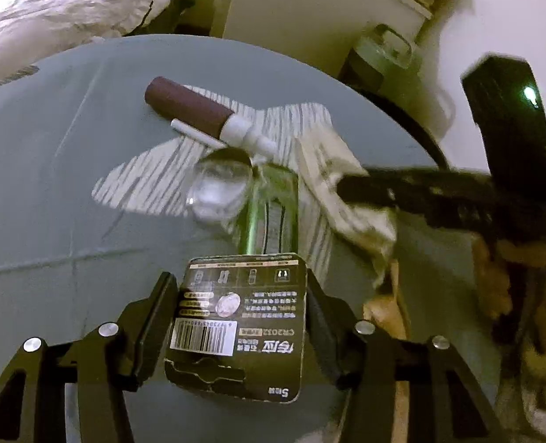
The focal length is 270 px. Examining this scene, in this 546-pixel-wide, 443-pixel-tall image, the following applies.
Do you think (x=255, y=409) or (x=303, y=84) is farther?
(x=303, y=84)

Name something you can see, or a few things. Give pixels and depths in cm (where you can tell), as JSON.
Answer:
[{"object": "black battery card", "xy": [240, 326], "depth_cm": 9.8}, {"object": "bench", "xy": [0, 181]}]

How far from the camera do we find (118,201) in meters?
0.131

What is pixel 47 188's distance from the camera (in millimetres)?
114

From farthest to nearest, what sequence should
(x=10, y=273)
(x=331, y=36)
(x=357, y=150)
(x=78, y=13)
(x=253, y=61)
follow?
(x=331, y=36) > (x=78, y=13) > (x=253, y=61) > (x=357, y=150) > (x=10, y=273)

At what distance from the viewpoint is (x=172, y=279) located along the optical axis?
0.340ft

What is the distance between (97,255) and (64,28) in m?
0.555

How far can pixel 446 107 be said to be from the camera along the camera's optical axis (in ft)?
1.967

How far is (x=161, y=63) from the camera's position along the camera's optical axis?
21.7 cm

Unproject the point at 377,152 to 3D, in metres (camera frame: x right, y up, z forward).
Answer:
(0.108, 0.068, 0.256)

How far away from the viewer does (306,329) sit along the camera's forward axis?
3.89 inches

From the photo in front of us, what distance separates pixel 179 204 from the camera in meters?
0.145

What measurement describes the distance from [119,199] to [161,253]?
0.134ft

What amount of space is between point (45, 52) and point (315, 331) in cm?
56.1

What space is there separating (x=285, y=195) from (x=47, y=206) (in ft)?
0.438

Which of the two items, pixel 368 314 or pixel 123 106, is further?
pixel 123 106

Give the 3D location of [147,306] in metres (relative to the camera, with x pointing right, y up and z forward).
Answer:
(-0.043, -0.030, 0.085)

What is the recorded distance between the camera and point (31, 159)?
11.6 centimetres
